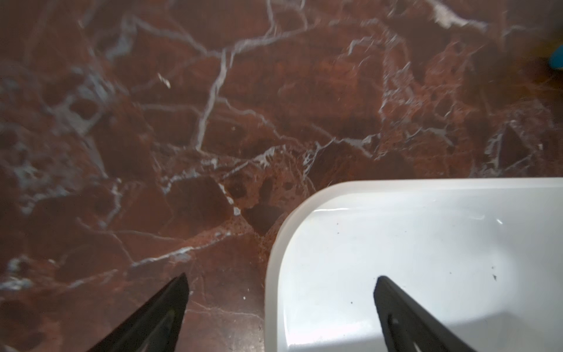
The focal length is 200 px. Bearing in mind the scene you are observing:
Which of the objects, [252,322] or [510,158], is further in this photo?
[510,158]

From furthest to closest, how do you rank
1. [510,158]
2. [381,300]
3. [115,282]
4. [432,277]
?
[510,158], [432,277], [115,282], [381,300]

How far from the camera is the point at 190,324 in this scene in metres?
0.144

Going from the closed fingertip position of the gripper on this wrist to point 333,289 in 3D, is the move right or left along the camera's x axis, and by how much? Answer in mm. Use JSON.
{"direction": "right", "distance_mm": 43}

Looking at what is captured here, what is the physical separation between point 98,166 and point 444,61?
0.320 meters

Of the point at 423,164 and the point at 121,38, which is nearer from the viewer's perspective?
the point at 121,38

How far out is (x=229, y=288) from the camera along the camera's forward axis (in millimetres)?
150

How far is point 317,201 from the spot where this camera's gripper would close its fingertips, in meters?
0.043

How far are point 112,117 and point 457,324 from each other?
32.8 cm

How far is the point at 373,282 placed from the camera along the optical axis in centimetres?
16.5

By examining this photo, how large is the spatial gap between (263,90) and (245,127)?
3.4cm

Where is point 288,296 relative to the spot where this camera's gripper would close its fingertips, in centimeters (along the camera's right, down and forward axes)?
(0.6, 3.8, 5.8)

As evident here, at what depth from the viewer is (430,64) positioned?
0.196 meters

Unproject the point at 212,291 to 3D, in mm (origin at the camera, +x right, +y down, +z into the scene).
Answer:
(-51, 82, 148)

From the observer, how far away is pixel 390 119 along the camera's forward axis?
183 millimetres

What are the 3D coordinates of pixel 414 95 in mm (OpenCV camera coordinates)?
(130, -72, 189)

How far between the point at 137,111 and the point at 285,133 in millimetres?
116

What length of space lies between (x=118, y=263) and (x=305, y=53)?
215 mm

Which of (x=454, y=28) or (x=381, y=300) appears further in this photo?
(x=454, y=28)

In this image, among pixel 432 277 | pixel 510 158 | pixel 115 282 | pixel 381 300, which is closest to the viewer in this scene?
pixel 381 300

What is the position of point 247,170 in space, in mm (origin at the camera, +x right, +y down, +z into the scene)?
(-26, -3, 160)

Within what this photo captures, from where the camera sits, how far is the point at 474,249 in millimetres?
181

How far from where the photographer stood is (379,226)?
0.553 ft

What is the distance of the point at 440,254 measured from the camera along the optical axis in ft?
0.576

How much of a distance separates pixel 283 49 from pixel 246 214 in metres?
0.137

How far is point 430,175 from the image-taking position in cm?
18.4

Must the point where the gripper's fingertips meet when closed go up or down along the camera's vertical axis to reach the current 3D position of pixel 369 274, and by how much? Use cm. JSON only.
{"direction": "down", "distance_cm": 2.8}
